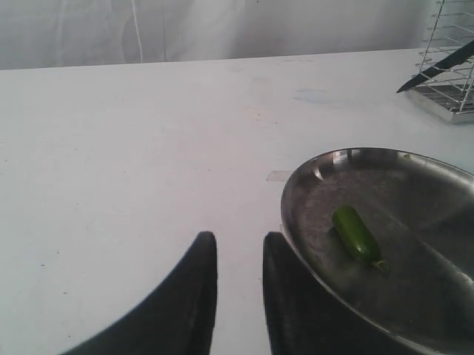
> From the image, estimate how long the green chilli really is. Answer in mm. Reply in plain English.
About 62 mm.
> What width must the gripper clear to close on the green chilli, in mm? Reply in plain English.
About 26 mm.
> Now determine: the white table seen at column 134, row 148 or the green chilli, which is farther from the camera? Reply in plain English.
The white table is more distant.
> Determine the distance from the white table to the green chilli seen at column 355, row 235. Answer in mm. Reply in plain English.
Around 276 mm.
